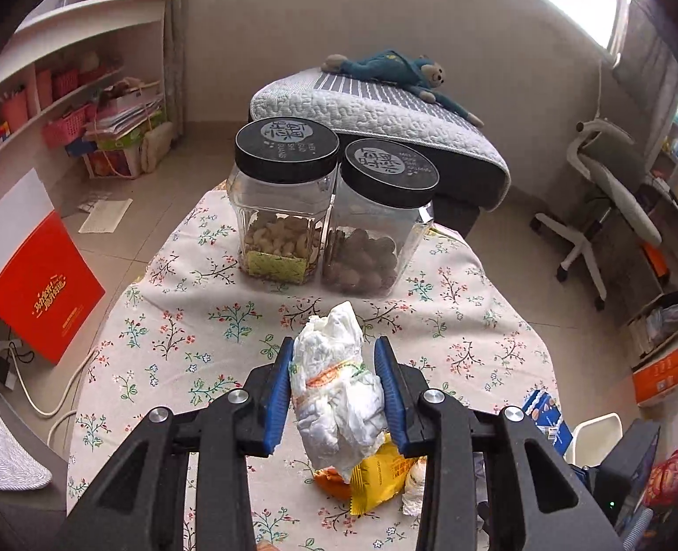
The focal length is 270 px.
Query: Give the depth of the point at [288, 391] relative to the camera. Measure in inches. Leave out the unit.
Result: 3.7
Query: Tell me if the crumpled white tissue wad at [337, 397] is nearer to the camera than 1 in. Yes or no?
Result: No.
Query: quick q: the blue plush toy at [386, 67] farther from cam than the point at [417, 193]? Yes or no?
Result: Yes.
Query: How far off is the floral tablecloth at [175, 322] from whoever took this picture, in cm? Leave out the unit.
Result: 25.5
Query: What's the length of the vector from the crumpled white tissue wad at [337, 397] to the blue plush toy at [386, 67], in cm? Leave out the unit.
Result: 80.8
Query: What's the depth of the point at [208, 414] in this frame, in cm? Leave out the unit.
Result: 6.4
